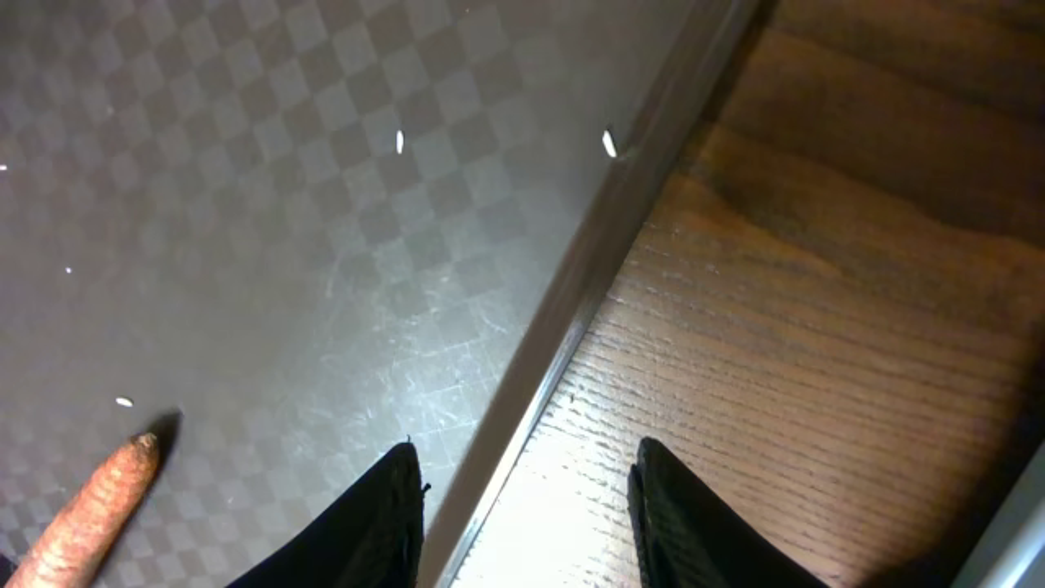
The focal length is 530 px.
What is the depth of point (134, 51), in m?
0.176
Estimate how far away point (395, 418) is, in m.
0.177
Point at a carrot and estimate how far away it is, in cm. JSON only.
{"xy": [85, 521], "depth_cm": 20.6}
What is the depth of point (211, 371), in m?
0.194
